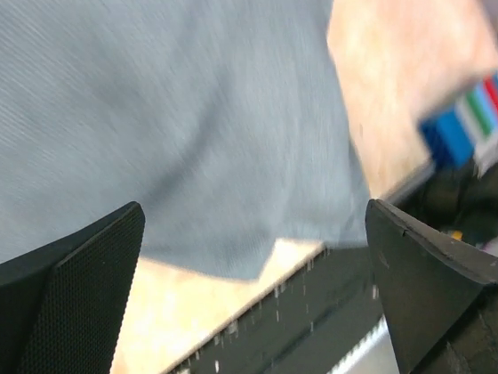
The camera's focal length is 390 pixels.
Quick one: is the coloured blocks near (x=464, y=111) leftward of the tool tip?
no
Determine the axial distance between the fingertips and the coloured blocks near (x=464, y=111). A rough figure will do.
11 inches
